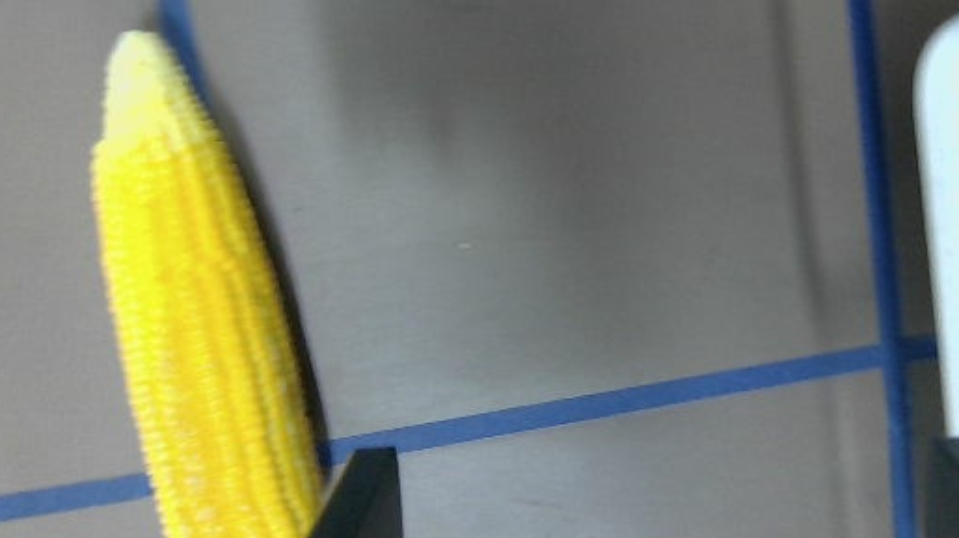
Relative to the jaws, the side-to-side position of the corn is 13 centimetres to the left.
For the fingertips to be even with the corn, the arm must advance 11 centimetres.
